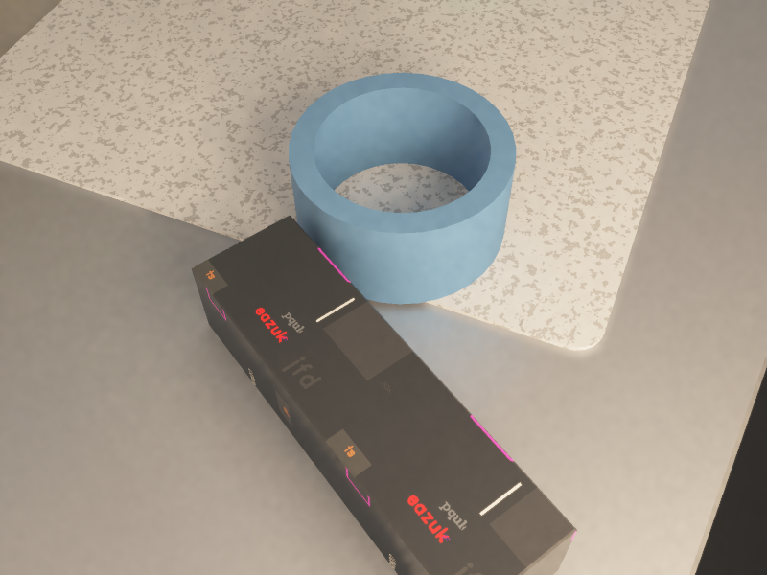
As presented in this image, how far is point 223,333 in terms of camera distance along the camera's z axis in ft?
1.137

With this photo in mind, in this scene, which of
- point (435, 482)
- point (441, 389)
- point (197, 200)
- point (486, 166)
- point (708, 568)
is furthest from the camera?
point (708, 568)

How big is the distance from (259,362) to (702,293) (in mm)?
199

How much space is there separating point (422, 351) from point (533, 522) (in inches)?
4.14

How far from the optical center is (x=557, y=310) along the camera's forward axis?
36.6 cm

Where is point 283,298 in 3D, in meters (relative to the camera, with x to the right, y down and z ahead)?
(-0.039, 0.004, 0.323)

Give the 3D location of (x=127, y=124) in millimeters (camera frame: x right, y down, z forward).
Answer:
(-134, -86, 440)

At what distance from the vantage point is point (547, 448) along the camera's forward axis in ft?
1.082

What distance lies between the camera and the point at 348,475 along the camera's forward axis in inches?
11.23

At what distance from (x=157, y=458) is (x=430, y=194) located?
0.581 feet

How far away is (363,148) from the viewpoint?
406 millimetres

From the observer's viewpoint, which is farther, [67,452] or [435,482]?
[67,452]

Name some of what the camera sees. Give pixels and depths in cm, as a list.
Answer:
- box (376,415): 29.3 cm

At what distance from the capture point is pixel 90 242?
395 millimetres

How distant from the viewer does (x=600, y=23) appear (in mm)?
486

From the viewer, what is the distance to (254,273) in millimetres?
331

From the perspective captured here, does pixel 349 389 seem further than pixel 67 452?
No

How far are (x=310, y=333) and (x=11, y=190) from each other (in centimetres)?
19.8
